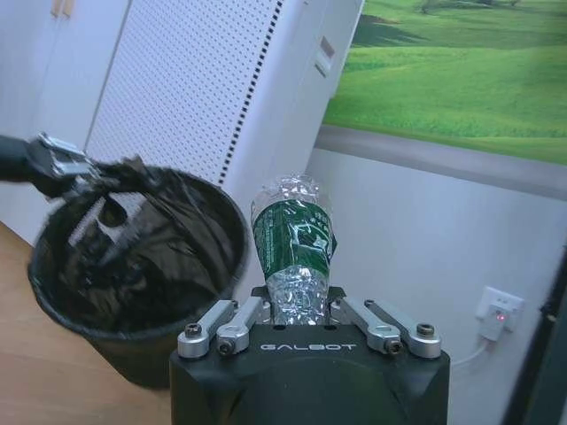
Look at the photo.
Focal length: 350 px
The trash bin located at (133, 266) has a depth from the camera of 46 centimeters.
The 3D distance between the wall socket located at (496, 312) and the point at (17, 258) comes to 146 centimeters.
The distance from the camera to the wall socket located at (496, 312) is 84 centimeters.
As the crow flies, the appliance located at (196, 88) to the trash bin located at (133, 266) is 47 centimeters.
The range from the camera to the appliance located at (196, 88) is 77 centimeters.
